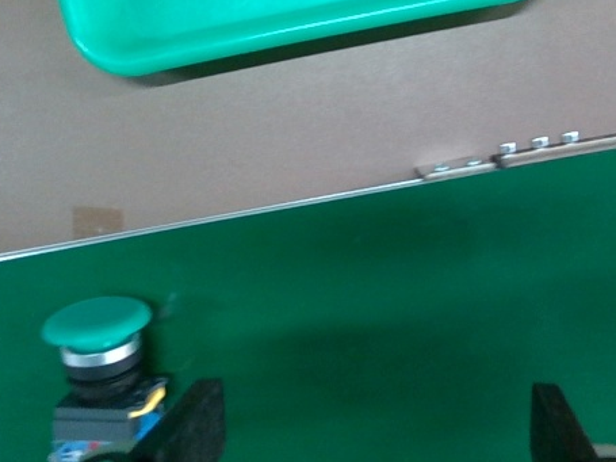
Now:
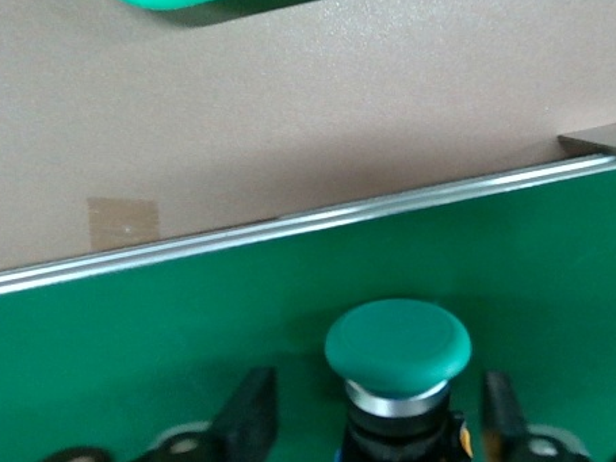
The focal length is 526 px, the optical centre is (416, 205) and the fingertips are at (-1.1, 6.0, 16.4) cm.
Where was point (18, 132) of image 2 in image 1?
[25, 157]
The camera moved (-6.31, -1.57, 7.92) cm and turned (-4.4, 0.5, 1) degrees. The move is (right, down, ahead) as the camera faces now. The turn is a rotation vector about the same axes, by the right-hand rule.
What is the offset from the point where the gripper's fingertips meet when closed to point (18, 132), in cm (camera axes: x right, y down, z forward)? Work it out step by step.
Match in image 1: (25, 157)
Lens distortion: small, but the parallax is too slight for a reliable depth
Estimated depth ≈ 21.2 cm
Right of the camera ≈ -16.3 cm
Down from the camera ≈ -3.0 cm
From the fingertips = (right, down, depth) - fingertips = (-16.3, -3.0, 21.2) - (-1.1, 6.0, 16.4) = (-15.2, -9.0, 4.8) cm
Between the fingers? no
